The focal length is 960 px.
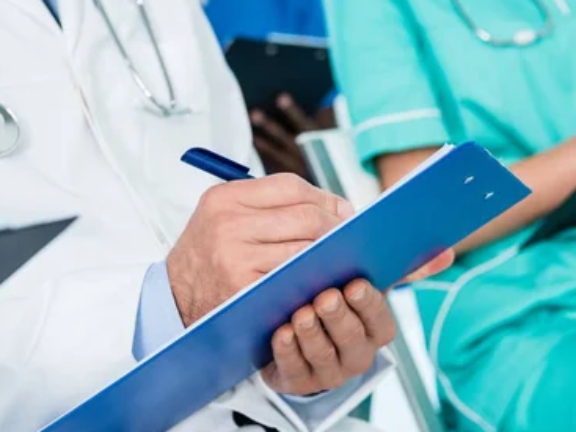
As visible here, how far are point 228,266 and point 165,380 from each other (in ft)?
0.28

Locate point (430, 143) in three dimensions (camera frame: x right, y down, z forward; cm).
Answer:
(16, -8, 105)

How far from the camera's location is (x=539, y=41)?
3.67 ft

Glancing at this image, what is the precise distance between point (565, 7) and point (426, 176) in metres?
0.69

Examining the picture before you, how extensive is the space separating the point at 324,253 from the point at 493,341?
1.56ft

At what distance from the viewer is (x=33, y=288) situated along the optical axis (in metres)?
0.68

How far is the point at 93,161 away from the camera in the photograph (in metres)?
0.81

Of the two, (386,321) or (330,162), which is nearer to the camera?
(386,321)

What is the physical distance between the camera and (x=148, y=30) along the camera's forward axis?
0.92 m

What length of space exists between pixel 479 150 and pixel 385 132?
511mm

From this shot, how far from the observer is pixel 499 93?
1085mm

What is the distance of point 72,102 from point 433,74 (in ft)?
1.56

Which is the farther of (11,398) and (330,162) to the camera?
(330,162)

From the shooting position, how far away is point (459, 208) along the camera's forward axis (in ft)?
2.09

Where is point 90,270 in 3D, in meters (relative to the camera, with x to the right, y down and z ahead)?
(-0.14, 0.04, 0.69)

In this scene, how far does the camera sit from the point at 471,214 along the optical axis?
2.18 feet

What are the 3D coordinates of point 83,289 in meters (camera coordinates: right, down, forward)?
(-0.14, 0.05, 0.67)

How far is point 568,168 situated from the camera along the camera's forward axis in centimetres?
101

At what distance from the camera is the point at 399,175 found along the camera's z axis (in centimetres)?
107

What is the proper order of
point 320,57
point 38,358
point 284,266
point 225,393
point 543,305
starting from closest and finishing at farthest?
1. point 284,266
2. point 38,358
3. point 225,393
4. point 543,305
5. point 320,57

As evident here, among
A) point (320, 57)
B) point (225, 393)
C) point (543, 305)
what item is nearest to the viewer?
point (225, 393)

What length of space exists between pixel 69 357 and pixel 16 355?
35 mm

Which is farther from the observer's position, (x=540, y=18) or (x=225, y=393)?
(x=540, y=18)
